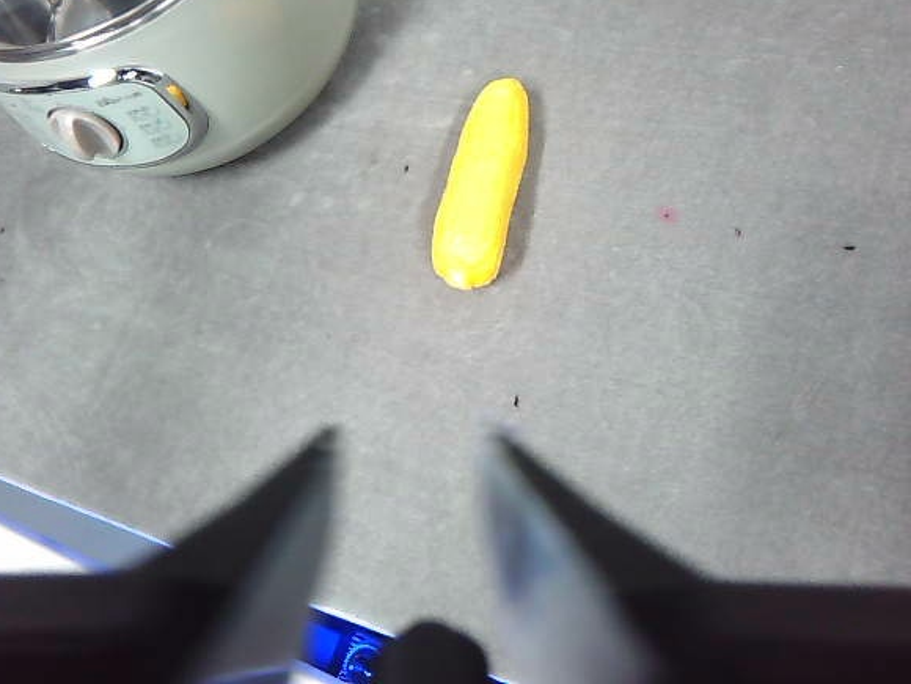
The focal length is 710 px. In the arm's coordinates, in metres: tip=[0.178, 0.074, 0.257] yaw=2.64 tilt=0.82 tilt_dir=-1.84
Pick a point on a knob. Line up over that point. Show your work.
Knob: pixel (88, 137)
Going straight down, the gripper lands at: (538, 571)
Error right in the picture ≈ -0.231 m
Error up in the picture ≈ 0.224 m
Picture right, in the arm's axes = (cos(yaw), sin(yaw)) = (cos(2.64), sin(2.64)) = (-0.877, 0.481)
Picture up, in the arm's axes = (-sin(yaw), cos(yaw)) = (-0.481, -0.877)
Move = error right × picture right + error up × picture up = -0.231 × (-0.877, 0.481) + 0.224 × (-0.481, -0.877) = (0.095, -0.308) m
Target = tip + move = (0.178, 0.074) + (0.095, -0.308) = (0.273, -0.234) m
Length of the move = √(0.095² + (-0.308)²) = 0.322 m
Already lined up (within 0.02 m)? 0.322 ≥ 0.02, so no
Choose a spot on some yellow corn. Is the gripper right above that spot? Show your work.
Yellow corn: pixel (490, 158)
Going straight down, the gripper lands at: (538, 571)
Error right in the picture ≈ -0.011 m
Error up in the picture ≈ 0.216 m
Picture right, in the arm's axes = (cos(yaw), sin(yaw)) = (cos(2.64), sin(2.64)) = (-0.877, 0.481)
Picture up, in the arm's axes = (-sin(yaw), cos(yaw)) = (-0.481, -0.877)
Move = error right × picture right + error up × picture up = -0.011 × (-0.877, 0.481) + 0.216 × (-0.481, -0.877) = (-0.094, -0.195) m
Target = tip + move = (0.178, 0.074) + (-0.094, -0.195) = (0.084, -0.121) m
Length of the move = √((-0.094)² + (-0.195)²) = 0.216 m
Lined up (within 0.02 m)? 0.216 ≥ 0.02, so no
